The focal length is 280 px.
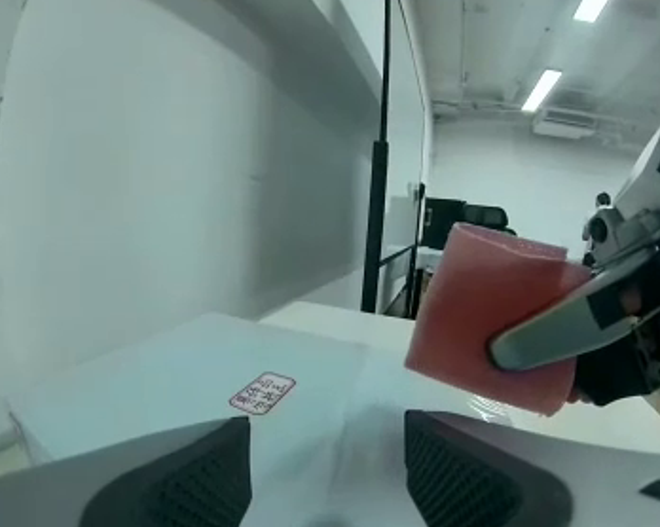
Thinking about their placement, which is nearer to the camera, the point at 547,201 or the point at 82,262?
the point at 82,262

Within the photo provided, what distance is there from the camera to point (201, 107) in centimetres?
51.9

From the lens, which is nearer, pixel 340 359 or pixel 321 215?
pixel 340 359

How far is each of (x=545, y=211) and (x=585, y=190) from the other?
0.910 m

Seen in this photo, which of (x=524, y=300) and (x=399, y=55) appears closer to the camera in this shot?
(x=524, y=300)

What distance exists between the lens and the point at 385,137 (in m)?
0.692

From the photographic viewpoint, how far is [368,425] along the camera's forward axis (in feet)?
0.572

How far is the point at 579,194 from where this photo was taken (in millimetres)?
4162

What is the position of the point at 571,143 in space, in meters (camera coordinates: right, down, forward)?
(4.409, -2.277, 4.155)

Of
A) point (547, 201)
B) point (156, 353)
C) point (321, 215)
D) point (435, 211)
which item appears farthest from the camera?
point (547, 201)

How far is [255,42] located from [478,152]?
525.0 cm

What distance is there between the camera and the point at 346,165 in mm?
1308

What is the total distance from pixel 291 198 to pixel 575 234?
18.516 ft

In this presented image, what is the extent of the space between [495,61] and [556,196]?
2.660 meters

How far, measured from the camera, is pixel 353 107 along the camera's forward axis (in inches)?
49.20

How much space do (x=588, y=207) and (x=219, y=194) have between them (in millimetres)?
6096

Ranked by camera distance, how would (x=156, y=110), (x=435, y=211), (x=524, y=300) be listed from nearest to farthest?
1. (x=524, y=300)
2. (x=156, y=110)
3. (x=435, y=211)

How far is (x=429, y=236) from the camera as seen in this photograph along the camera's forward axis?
240.7cm

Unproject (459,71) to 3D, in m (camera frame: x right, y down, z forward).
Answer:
(1.757, -2.647, 3.337)

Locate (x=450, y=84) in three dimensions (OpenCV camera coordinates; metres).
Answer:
(1.781, -2.692, 3.739)

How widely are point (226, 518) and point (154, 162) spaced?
0.533 meters

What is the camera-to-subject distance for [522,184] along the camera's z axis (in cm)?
451.0

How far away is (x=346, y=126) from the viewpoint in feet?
4.116
